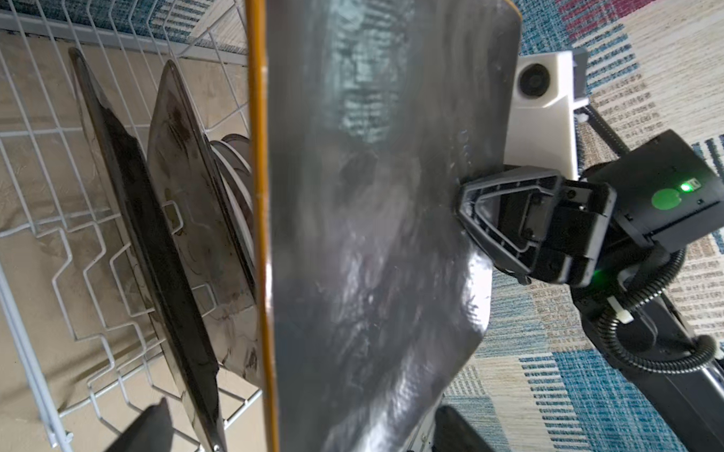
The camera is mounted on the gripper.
The distance from the camera to the spot at pixel (602, 191) is 26.0 cm.
Along the camera's viewing axis, the spot at pixel (351, 351) is 13.0 cm out.
Of the spot at pixel (436, 316) and the spot at pixel (56, 329), the one sitting further away is the spot at pixel (56, 329).
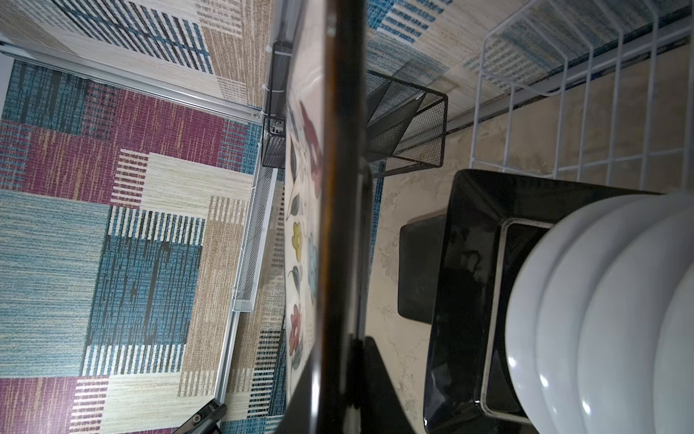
The distance from the camera to the spot at pixel (458, 405) is 19.6 cm.
Along the camera's viewing axis, the spot at pixel (282, 248) is 77.2 cm out.
Of the spot at pixel (286, 15) and the spot at pixel (198, 205), the one sitting further away is the spot at pixel (198, 205).
